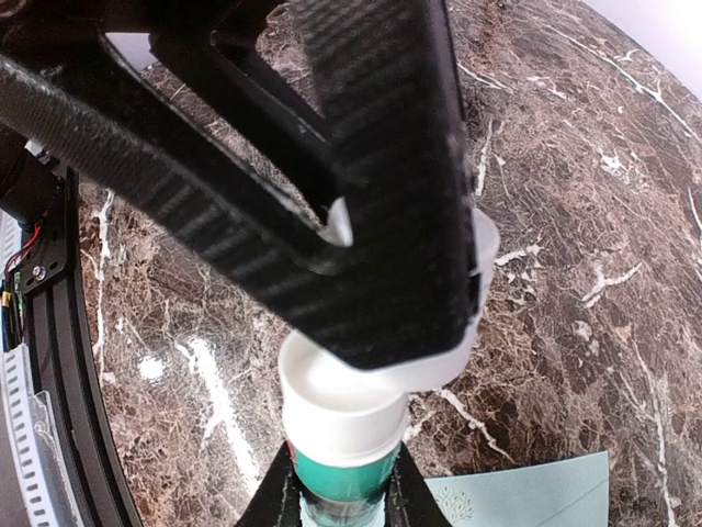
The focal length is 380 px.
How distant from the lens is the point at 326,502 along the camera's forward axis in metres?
0.072

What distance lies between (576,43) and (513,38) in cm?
8.8

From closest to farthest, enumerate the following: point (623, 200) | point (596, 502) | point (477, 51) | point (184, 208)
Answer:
point (184, 208) → point (596, 502) → point (623, 200) → point (477, 51)

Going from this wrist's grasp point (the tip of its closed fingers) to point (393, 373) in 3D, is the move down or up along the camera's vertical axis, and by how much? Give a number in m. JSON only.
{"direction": "up", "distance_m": 0.037}

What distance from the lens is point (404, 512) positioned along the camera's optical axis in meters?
0.061

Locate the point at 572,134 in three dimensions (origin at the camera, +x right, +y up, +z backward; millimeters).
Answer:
(207, 116, -279)

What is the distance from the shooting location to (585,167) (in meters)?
0.264

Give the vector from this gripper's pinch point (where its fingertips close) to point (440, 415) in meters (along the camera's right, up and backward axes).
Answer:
(0.059, -0.038, -0.114)

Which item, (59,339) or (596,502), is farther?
(59,339)

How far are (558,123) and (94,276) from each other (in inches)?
16.90

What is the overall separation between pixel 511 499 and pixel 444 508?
0.136 feet

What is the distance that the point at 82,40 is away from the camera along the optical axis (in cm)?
3.5

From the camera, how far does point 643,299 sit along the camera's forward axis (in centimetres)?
21.6

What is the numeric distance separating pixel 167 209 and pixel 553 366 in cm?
24.2

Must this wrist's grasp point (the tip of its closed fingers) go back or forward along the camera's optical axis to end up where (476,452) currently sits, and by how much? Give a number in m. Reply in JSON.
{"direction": "forward", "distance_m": 0.101}

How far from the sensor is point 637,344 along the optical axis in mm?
204

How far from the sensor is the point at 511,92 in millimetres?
304

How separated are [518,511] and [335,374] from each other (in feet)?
0.681

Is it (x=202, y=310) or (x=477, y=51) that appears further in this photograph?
(x=477, y=51)

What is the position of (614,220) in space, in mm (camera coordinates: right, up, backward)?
(217, 35, -243)

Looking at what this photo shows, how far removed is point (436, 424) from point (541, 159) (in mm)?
221

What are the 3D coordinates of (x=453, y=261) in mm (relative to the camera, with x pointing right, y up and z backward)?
(10, 0, -33)

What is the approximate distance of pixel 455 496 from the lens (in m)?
0.184

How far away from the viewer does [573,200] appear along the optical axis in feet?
0.833

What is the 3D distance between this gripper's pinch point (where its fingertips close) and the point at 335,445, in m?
0.045

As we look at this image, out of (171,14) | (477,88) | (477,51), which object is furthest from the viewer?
(477,51)

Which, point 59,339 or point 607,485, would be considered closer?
point 607,485
